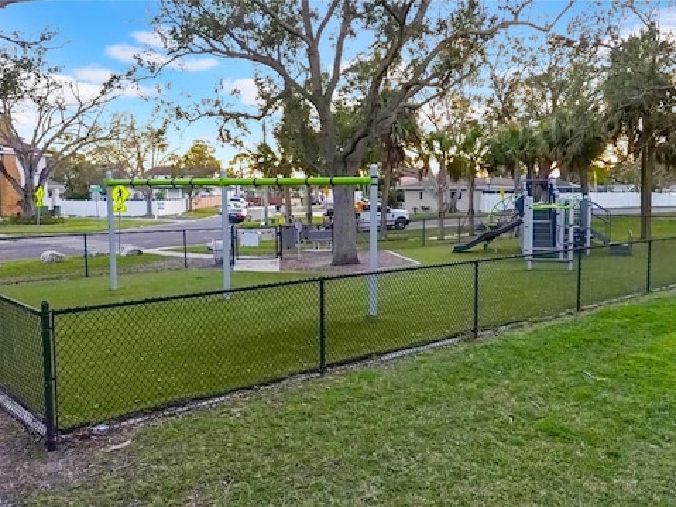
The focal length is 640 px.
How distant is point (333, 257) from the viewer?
18934mm

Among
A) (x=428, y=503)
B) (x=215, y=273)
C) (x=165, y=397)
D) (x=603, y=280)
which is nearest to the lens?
(x=428, y=503)

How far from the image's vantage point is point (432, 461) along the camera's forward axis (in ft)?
14.6

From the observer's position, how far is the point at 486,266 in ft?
49.9

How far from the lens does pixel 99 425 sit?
5.12 metres

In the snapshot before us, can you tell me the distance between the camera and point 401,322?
892cm

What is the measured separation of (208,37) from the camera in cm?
1658

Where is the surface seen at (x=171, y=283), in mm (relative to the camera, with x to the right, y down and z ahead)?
(-3631, 647, 14115)

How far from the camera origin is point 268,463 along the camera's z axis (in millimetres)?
4403

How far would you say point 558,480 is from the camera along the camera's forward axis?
4.13 m

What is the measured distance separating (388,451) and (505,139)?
32116 millimetres

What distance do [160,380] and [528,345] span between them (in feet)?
13.7

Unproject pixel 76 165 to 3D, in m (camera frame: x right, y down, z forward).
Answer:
(-27.68, -9.29, 68.92)

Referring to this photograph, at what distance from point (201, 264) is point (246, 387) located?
12.4 meters

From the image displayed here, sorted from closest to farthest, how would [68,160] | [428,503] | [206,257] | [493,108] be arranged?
[428,503]
[206,257]
[493,108]
[68,160]

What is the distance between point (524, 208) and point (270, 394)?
560 inches

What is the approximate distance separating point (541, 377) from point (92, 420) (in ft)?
13.7

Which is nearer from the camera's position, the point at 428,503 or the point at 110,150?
the point at 428,503

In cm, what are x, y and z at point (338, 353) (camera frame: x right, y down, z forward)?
(0, 113, 721)

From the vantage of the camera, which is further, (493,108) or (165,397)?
(493,108)

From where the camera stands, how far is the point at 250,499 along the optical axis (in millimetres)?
3920

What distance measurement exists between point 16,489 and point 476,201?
62.0 meters

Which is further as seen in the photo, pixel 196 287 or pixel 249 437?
pixel 196 287
